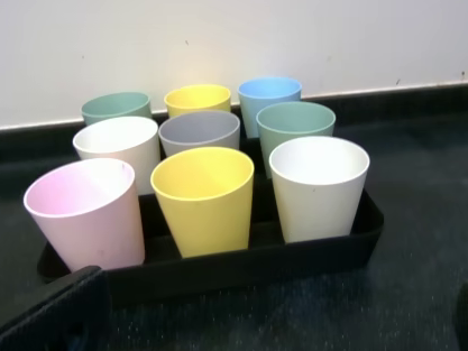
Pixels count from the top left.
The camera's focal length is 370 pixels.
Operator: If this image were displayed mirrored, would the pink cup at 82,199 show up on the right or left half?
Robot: right
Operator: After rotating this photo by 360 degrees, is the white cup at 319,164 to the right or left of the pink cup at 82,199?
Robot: right
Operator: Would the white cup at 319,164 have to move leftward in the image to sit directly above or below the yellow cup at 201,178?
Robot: yes
